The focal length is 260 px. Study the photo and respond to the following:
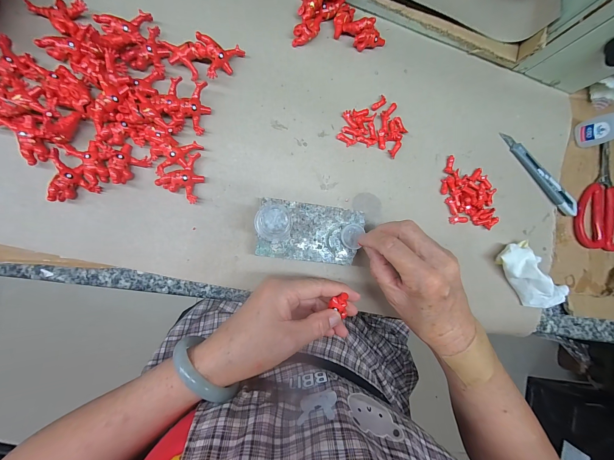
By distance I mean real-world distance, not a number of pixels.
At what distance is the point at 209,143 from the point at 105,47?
4.56 inches

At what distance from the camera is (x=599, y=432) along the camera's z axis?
3.217ft

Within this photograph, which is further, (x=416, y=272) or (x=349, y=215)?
(x=349, y=215)

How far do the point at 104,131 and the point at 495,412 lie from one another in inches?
18.13

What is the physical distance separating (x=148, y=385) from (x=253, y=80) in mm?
310

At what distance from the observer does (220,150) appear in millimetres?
274

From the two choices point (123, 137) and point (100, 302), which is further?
point (100, 302)

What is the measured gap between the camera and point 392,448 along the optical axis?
0.658ft

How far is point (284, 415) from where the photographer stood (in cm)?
20.9

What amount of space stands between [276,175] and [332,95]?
11.7 centimetres

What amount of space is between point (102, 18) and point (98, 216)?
19.0 centimetres

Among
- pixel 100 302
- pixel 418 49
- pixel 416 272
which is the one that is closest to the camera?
pixel 416 272

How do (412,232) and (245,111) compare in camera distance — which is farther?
(245,111)

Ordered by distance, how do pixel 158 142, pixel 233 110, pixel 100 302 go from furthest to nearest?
pixel 100 302
pixel 233 110
pixel 158 142

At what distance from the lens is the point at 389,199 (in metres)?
0.310

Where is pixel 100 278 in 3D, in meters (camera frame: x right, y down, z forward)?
(-0.206, 0.049, 0.259)

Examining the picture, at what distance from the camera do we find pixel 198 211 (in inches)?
10.51

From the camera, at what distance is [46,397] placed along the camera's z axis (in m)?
1.031

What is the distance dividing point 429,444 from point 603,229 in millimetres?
373

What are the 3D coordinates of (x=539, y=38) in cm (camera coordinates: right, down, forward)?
(27.3, -22.6, 30.5)

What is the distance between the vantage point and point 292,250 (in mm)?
269

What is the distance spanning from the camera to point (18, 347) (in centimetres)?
95.2

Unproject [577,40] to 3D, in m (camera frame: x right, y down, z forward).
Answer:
(0.304, -0.213, 0.292)
